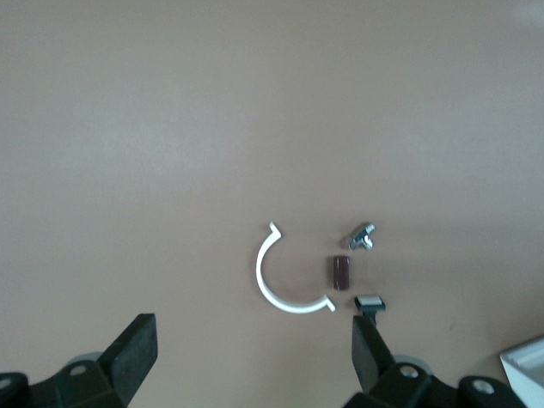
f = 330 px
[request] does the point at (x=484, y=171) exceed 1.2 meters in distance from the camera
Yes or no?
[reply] no
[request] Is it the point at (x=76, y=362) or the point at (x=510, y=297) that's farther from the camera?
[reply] point at (x=510, y=297)
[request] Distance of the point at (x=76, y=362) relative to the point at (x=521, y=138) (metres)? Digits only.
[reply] 0.760
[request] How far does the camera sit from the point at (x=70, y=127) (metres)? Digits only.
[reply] 0.608
